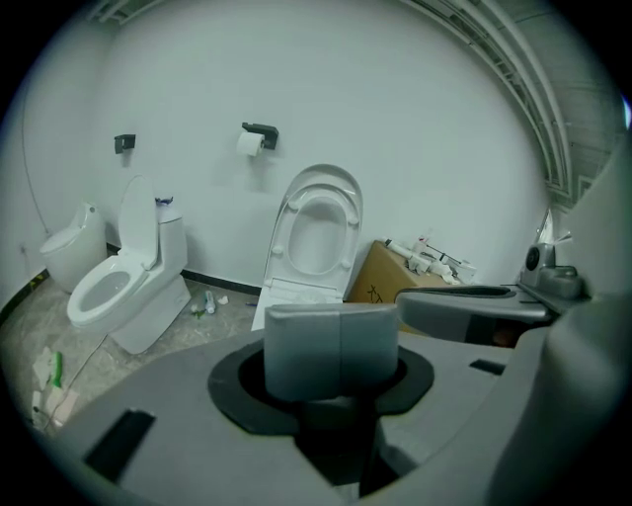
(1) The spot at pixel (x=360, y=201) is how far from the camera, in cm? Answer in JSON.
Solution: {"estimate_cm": 60.5}
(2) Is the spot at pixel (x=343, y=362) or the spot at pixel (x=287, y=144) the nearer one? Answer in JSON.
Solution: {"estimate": "spot at pixel (x=343, y=362)"}
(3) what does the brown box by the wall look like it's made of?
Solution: It looks like it's made of cardboard.
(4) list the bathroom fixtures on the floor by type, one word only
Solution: Toilets
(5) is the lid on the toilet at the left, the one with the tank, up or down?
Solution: The lid is up.
